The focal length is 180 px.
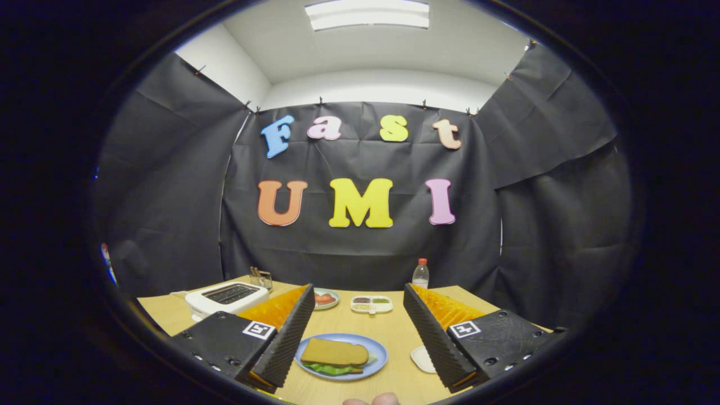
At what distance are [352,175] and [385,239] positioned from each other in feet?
1.511

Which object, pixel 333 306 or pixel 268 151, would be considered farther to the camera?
pixel 268 151

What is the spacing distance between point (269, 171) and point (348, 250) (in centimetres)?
75.0

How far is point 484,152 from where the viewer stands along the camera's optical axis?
3.435 ft

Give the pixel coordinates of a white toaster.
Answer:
(226, 298)

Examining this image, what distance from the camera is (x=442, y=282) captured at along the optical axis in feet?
3.059

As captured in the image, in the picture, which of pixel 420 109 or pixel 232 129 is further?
pixel 420 109

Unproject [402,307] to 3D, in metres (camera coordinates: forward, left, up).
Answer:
(0.562, -0.139, -0.439)

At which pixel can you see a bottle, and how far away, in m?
(420, 274), 0.587 m

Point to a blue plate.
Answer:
(380, 354)

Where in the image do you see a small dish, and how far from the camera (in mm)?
[326,298], 631 mm

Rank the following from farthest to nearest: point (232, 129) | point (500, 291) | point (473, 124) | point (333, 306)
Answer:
1. point (473, 124)
2. point (232, 129)
3. point (500, 291)
4. point (333, 306)

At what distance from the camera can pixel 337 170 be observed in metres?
1.058

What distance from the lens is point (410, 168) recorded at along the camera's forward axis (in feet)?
3.507

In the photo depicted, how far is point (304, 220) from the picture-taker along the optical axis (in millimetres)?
990

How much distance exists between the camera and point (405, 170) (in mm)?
1067

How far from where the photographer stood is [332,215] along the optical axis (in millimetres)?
1006

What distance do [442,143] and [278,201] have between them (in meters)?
1.149

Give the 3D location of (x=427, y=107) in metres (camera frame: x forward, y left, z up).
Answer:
(1.167, -0.487, 0.881)

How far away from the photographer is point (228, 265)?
84.5 centimetres

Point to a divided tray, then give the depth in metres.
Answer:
(371,304), 0.597 metres

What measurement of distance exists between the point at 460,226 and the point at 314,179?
0.939 metres
